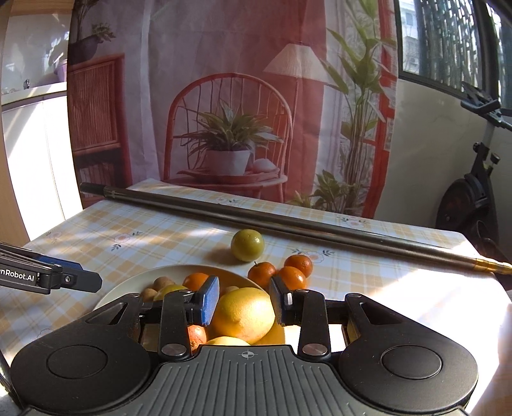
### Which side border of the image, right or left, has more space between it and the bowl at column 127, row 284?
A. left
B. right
B

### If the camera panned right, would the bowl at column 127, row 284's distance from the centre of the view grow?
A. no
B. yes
B

